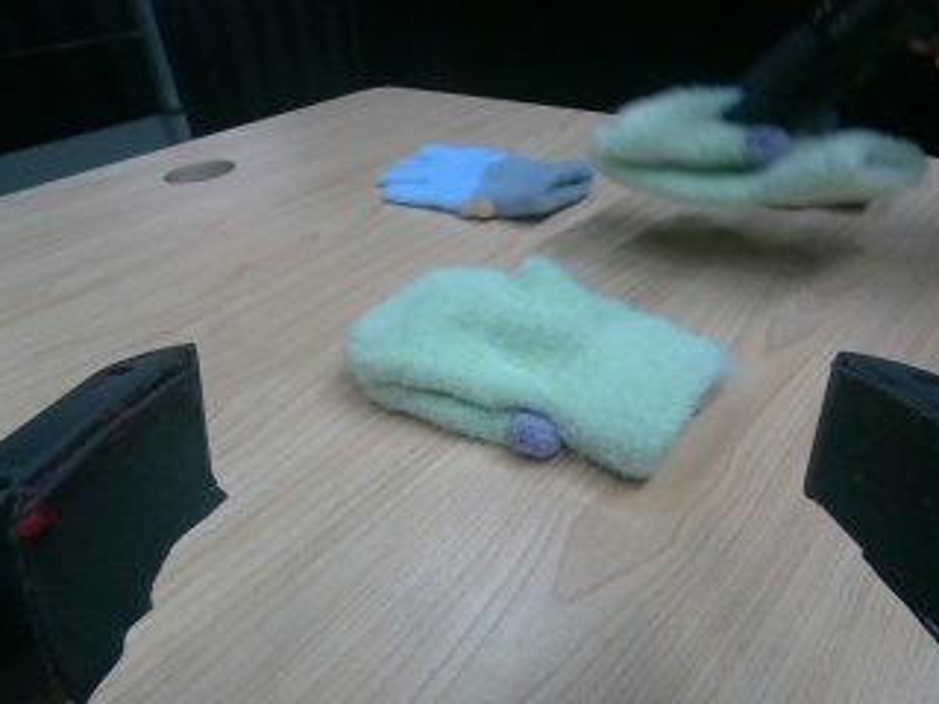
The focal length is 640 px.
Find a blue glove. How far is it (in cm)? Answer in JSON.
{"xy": [476, 183], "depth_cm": 35.1}
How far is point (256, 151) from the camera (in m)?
0.48
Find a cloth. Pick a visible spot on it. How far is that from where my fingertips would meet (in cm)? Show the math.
Where the fingertips would meet: pixel (503, 394), depth ≈ 11.4 cm
Cloth: pixel (488, 347), depth ≈ 20.3 cm
Ahead = object depth - fingertip depth = 20.3 - 11.4 = 8.9 cm
Right of the fingertips ≈ 0.3 cm
Down from the fingertips ≈ -0.9 cm
Straight-line distance = sqrt(ahead^2 + right^2 + down^2) = sqrt(8.9^2 + 0.3^2 + (-0.9)^2) = 9.0 cm
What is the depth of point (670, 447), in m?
0.19
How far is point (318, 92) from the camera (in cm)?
168.9
